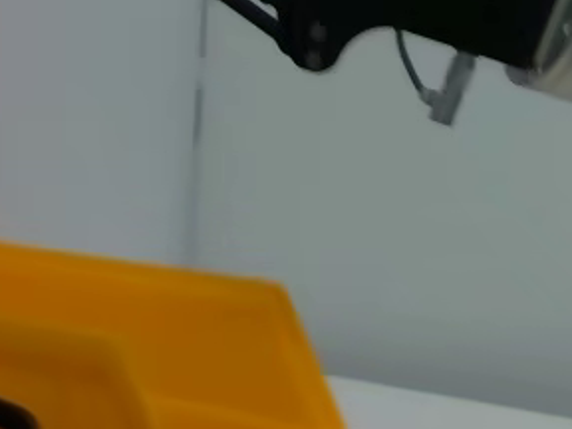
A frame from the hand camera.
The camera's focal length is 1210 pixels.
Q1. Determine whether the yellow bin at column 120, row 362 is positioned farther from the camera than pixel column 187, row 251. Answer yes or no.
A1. no

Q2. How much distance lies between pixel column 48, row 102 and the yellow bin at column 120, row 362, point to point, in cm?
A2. 34.1 centimetres

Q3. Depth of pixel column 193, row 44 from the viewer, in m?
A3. 0.920 metres

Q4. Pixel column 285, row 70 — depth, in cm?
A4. 91.9 centimetres

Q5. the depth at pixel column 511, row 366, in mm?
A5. 883 millimetres

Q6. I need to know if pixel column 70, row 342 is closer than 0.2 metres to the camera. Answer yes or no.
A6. no

